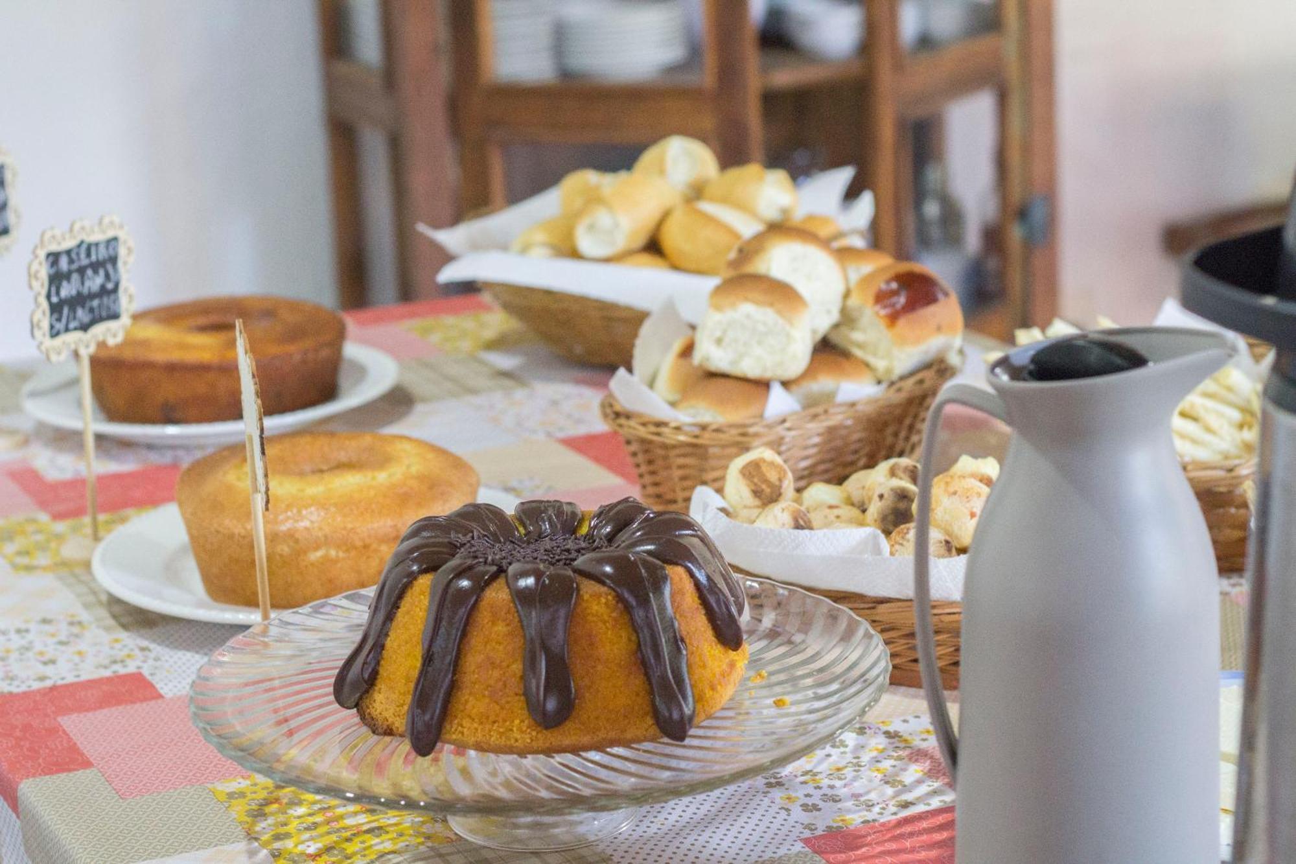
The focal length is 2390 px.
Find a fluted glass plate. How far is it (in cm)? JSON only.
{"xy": [381, 770], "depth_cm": 113.7}
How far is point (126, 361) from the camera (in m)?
1.763
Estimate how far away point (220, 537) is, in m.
1.422
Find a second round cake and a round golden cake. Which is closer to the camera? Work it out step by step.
Second round cake: at (315, 510), depth: about 142.8 cm
Round golden cake: at (548, 630), depth: about 115.3 cm
Comparison: 115.3 < 142.8
Answer: round golden cake
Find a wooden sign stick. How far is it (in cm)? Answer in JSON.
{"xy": [255, 463], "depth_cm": 134.8}
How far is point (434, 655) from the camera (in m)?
1.163
